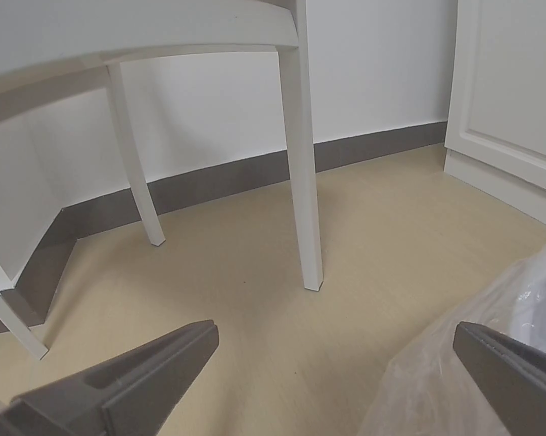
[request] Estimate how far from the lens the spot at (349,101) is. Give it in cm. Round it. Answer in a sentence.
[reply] The spot at (349,101) is at a depth of 69 centimetres.
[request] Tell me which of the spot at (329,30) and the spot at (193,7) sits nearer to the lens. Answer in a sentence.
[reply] Checking the spot at (329,30) against the spot at (193,7), the one with less depth is the spot at (193,7).
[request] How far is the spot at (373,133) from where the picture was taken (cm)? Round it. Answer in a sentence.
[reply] The spot at (373,133) appears at a camera distance of 78 centimetres.
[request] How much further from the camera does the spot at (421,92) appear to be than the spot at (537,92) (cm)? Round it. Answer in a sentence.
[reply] How much farther the spot at (421,92) is than the spot at (537,92) from the camera: 42 centimetres.
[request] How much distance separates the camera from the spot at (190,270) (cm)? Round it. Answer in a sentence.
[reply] The spot at (190,270) appears at a camera distance of 50 centimetres.
